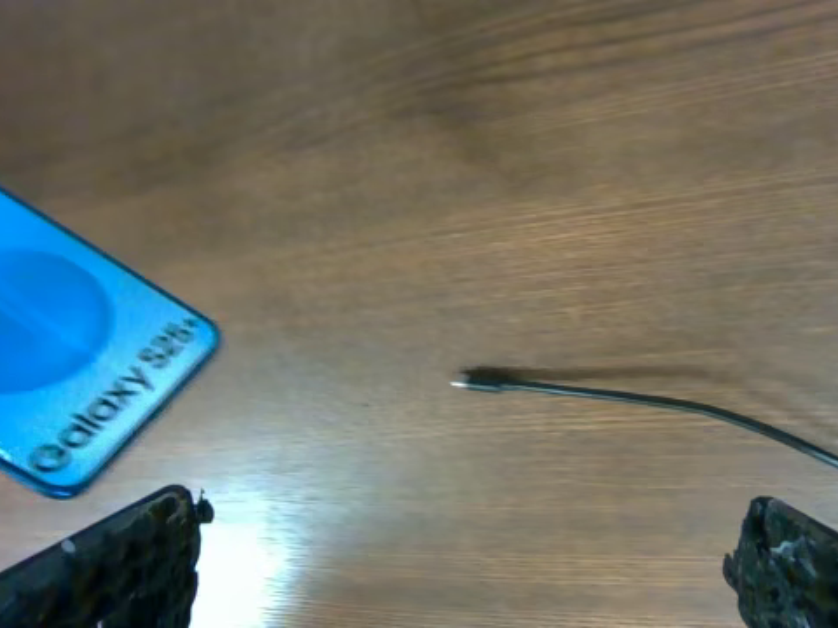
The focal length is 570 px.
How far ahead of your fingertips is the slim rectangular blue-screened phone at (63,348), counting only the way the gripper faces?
3.5 inches more.
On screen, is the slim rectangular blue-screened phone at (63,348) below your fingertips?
No.
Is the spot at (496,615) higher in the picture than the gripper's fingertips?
No.
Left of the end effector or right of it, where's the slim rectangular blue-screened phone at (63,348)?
Left, that's it.
